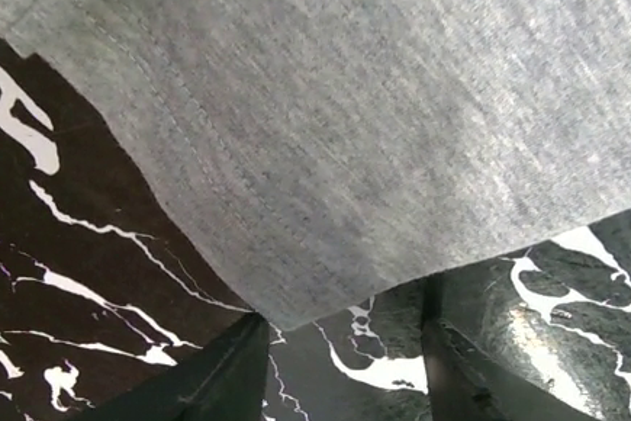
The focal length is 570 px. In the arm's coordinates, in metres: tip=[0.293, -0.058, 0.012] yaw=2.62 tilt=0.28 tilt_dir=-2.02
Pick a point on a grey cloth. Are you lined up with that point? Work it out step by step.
Grey cloth: at (366, 97)
Where the gripper would land: (346, 321)
Gap right in the picture ≈ 0.004 m
Gap up in the picture ≈ 0.063 m
Picture right, in the arm's axes = (cos(yaw), sin(yaw)) = (cos(2.62), sin(2.62)) = (-0.867, 0.498)
Picture up, in the arm's axes = (-sin(yaw), cos(yaw)) = (-0.498, -0.867)
Move = gap right × picture right + gap up × picture up = 0.004 × (-0.867, 0.498) + 0.063 × (-0.498, -0.867) = (-0.035, -0.053) m
Goal = tip + move = (0.293, -0.058) + (-0.035, -0.053) = (0.258, -0.111) m
Length of the move = √((-0.035)² + (-0.053)²) = 0.064 m
Lined up (within 0.02 m)? 0.064 ≥ 0.02, so no
